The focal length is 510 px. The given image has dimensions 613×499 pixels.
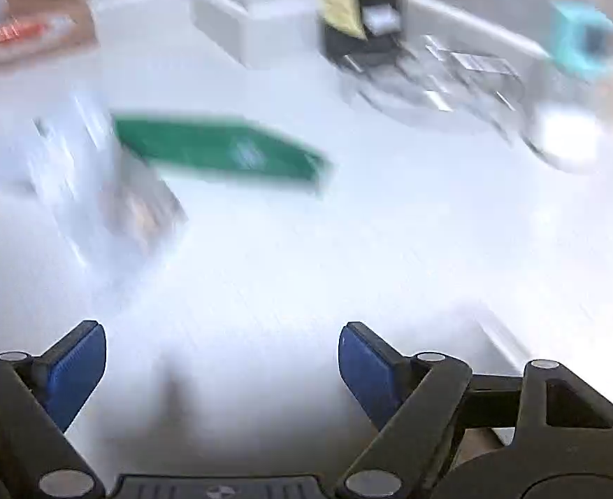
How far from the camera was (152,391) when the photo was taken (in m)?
0.25

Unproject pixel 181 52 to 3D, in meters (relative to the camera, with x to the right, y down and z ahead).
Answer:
(-0.149, -0.241, 0.601)

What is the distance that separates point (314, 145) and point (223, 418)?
25.1 centimetres

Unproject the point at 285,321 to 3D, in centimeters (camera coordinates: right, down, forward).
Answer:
(-1.1, 3.9, 28.2)

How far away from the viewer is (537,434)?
69 mm

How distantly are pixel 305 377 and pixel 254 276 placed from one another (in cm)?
7.8

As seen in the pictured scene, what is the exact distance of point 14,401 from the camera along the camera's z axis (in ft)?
0.24

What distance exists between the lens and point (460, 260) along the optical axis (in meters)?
0.31

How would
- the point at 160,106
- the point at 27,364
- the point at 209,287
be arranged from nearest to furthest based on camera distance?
the point at 27,364 → the point at 209,287 → the point at 160,106

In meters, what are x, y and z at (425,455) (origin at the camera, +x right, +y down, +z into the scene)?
(0.017, 0.028, 0.068)

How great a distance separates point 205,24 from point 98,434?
56.4 centimetres

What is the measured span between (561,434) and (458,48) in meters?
0.51

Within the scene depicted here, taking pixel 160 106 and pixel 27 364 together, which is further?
pixel 160 106

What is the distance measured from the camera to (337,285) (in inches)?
11.89

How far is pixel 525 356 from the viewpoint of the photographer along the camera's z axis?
0.25 m

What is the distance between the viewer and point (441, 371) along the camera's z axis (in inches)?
3.74

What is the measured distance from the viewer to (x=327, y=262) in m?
0.32

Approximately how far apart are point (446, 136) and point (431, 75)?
0.329 feet

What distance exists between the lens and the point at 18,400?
7.3cm

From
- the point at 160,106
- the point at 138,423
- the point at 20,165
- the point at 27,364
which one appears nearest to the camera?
the point at 27,364

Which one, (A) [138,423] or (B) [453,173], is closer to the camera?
(A) [138,423]

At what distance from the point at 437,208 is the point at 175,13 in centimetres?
49.4

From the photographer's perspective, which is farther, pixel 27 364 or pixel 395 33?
pixel 395 33
